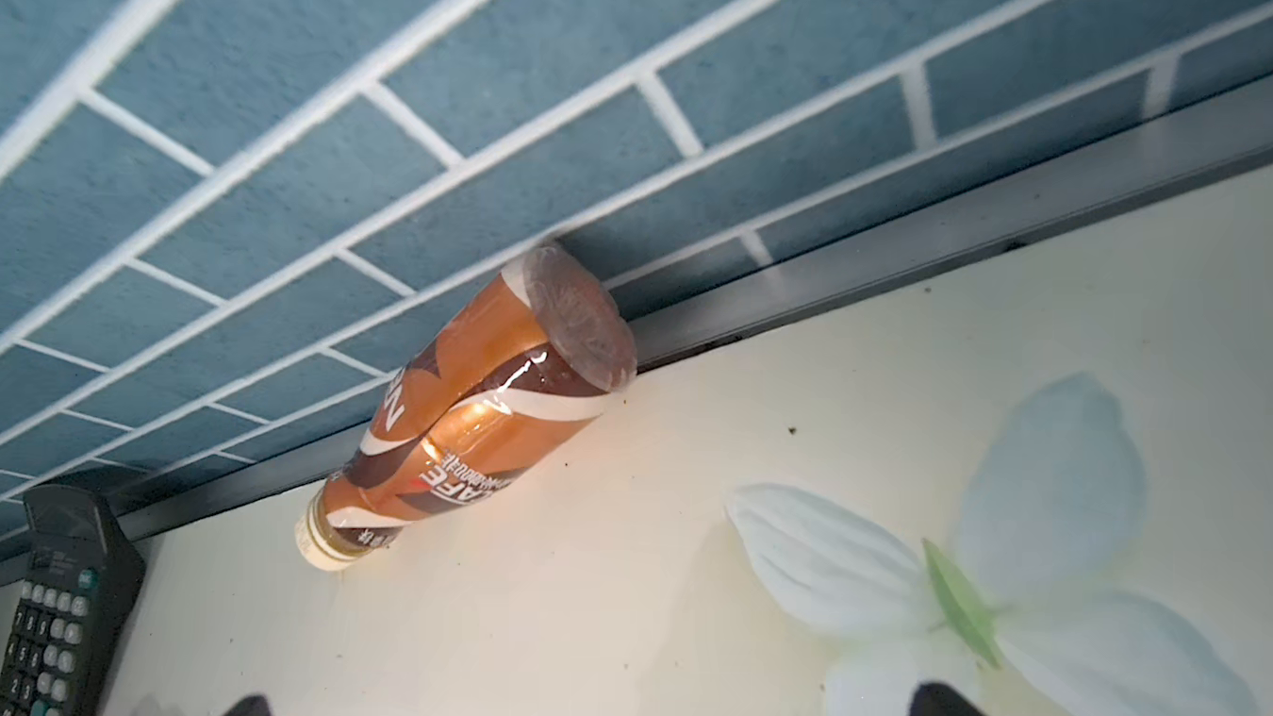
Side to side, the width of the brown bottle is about 0.053 m.
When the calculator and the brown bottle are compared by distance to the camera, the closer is the brown bottle.
